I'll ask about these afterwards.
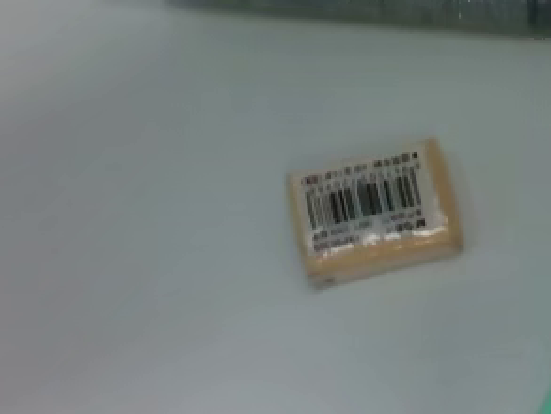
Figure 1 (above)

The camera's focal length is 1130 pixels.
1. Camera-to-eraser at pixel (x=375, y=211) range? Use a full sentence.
The distance between the lens and the eraser at pixel (x=375, y=211) is 22.0cm.
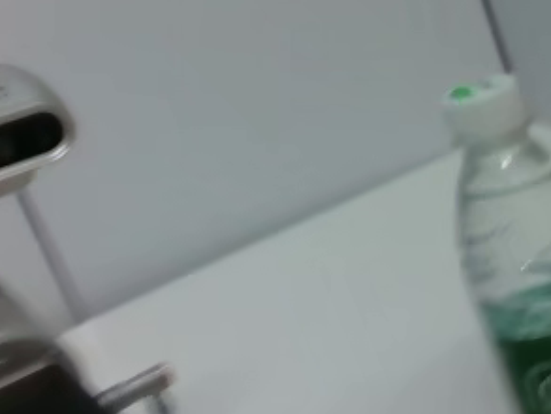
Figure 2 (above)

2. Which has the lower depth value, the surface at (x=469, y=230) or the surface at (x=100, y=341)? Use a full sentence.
Depth-wise, of the surface at (x=469, y=230) and the surface at (x=100, y=341), the nearer is the surface at (x=469, y=230).
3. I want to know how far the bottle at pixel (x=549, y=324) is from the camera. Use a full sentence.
The range from the camera to the bottle at pixel (x=549, y=324) is 43.1cm.
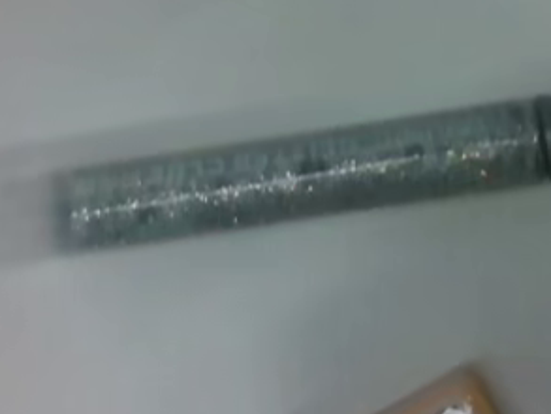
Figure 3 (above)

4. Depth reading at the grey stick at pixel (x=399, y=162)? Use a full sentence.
From the viewpoint of this photo, the grey stick at pixel (x=399, y=162) is 17.8cm away.
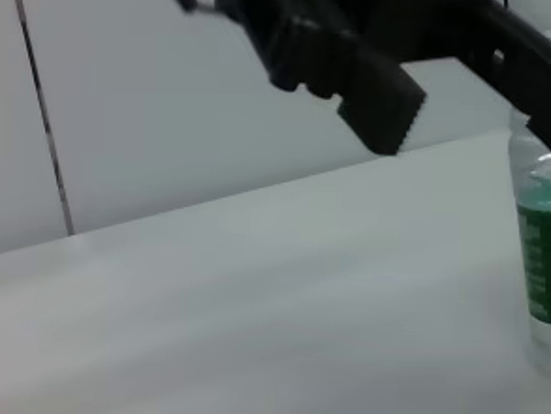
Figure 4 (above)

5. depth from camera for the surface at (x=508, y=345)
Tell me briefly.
The surface at (x=508, y=345) sits 55.6cm from the camera.
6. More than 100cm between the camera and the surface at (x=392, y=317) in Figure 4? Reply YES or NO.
NO
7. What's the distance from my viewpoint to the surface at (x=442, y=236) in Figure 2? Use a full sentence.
The depth at the surface at (x=442, y=236) in Figure 2 is 78.5cm.
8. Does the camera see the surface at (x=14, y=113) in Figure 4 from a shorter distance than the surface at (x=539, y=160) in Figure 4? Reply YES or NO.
NO
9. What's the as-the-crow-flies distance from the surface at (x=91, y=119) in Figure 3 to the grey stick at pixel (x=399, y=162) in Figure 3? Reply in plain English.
Straight-line distance, the surface at (x=91, y=119) in Figure 3 to the grey stick at pixel (x=399, y=162) in Figure 3: 5.5cm.
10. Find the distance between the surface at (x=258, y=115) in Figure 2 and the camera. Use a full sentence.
The surface at (x=258, y=115) in Figure 2 has a depth from the camera of 90.0cm.
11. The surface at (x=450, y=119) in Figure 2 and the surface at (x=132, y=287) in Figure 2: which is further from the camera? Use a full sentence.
In terms of distance to the camera, between the surface at (x=450, y=119) in Figure 2 and the surface at (x=132, y=287) in Figure 2 the larger belongs to the surface at (x=132, y=287) in Figure 2.
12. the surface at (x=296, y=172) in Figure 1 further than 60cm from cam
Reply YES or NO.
NO
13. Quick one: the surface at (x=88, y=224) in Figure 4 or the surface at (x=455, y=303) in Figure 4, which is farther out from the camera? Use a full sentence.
Of the surface at (x=455, y=303) in Figure 4 and the surface at (x=88, y=224) in Figure 4, the one farther from the camera is the surface at (x=88, y=224) in Figure 4.
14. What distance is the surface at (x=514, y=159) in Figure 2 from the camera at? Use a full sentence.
In camera coordinates, the surface at (x=514, y=159) in Figure 2 has a depth of 42.7cm.
